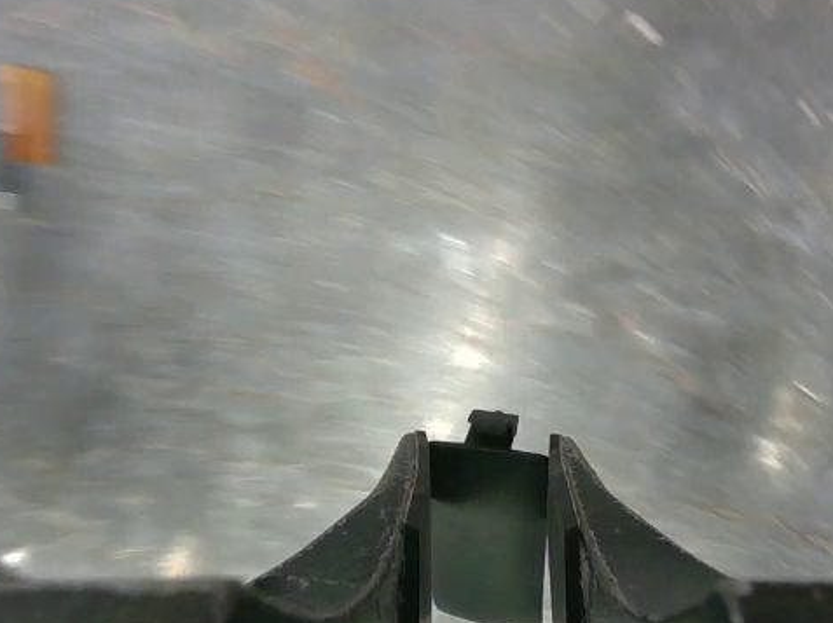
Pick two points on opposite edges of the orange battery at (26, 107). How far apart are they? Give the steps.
Real size ≈ 4.4 cm
Endpoints: (26, 68), (26, 161)
Size in the image = 161 − 68 = 93 px
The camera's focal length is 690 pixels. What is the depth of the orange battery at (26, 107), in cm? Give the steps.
Depth = focal length × real size / size in the image = 690 × 4.4 / 93 = 32.6 cm
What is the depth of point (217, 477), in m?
0.316
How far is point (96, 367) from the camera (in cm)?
33.3
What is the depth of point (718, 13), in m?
0.232
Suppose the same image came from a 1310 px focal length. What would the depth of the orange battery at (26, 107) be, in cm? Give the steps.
Depth = focal length × real size / size in the image = 1310 × 4.4 / 93 = 62.0 cm
